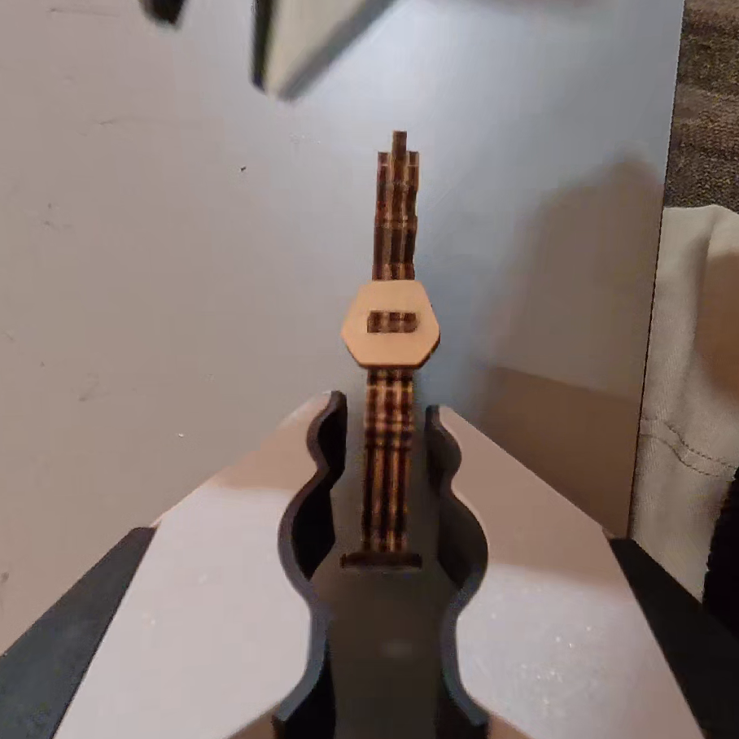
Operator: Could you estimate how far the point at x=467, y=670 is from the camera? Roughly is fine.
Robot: 7 cm
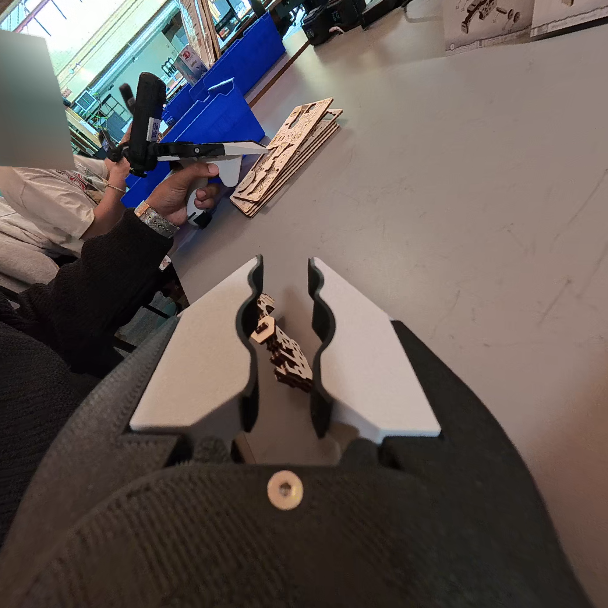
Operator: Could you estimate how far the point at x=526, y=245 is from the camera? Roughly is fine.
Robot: 16 cm
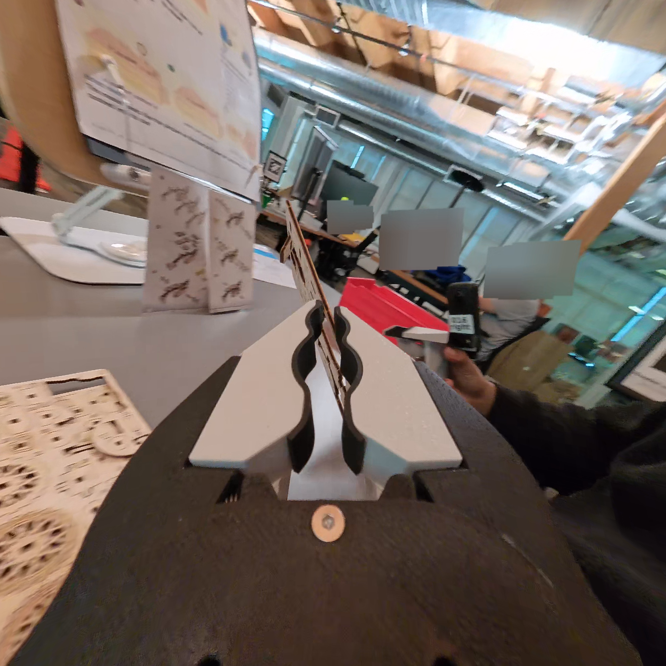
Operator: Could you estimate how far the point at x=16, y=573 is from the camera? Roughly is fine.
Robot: 12 cm
